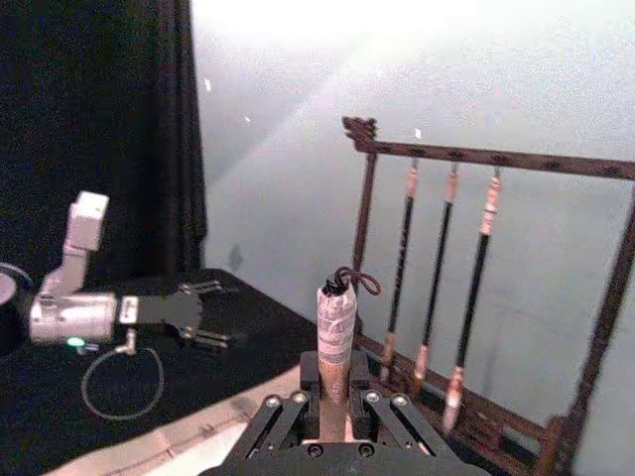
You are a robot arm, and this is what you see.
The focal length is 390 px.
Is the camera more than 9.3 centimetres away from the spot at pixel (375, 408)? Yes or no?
Yes.
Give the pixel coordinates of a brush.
(336, 322)
